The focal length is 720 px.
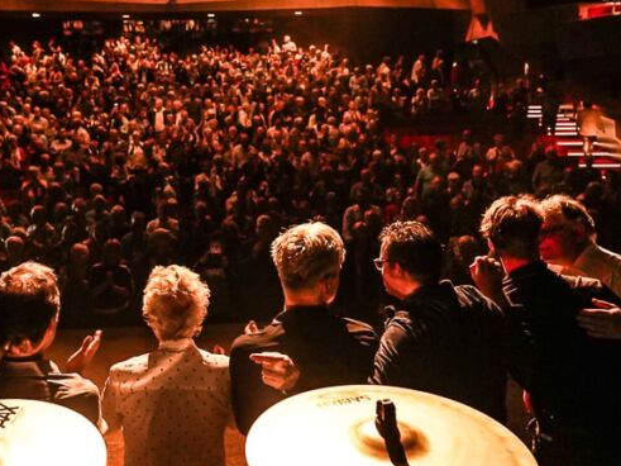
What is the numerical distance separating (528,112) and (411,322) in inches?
459

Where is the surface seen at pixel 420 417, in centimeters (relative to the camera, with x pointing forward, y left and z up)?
(166, -23, -40)

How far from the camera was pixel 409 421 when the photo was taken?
64.7 inches

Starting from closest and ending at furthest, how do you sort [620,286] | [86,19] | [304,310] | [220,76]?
[304,310] → [620,286] → [220,76] → [86,19]

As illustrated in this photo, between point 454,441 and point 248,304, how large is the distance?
4.88 meters

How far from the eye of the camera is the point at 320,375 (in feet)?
7.24

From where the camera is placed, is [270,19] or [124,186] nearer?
[124,186]

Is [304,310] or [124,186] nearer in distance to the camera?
[304,310]

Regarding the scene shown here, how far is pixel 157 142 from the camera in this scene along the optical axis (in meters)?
10.4

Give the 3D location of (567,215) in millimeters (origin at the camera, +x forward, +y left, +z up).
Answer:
(3018, -994, 80)

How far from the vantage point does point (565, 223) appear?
301cm

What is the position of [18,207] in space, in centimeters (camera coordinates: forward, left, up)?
(740, 317, 27)

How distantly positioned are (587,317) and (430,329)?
1.40 ft

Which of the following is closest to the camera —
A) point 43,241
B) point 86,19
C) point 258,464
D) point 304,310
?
point 258,464

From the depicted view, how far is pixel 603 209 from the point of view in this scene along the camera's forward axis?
7882mm

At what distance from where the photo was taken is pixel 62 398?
191cm

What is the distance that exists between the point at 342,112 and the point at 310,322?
9.96m

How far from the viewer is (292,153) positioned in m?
9.29

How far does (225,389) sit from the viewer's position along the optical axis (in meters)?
2.14

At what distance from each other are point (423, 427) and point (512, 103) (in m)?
11.1

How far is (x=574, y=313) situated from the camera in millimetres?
2379

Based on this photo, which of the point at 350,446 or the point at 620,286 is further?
the point at 620,286

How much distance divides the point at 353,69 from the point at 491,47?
315cm
